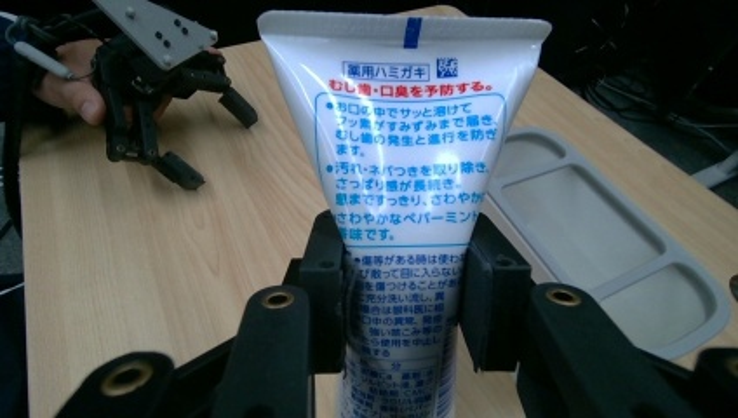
z offset the spot at pixel <225, 276> from the tube at <409, 164>	22.0 cm.
nearer item, the spot at pixel <556, 131> vs the spot at pixel <427, 176>	The spot at pixel <427, 176>.
camera depth of the spot at pixel <413, 112>	7.4 cm.
camera-nearest of the spot at pixel <563, 39> and the spot at pixel <326, 253>	The spot at pixel <326, 253>.
dist the tube at <409, 164> to the spot at pixel <413, 112>	1.0 cm.
the spot at pixel <225, 276> distance from the spot at pixel <326, 253>	24.6 cm.
camera-to-spot at pixel <218, 286> distance	28.9 cm.
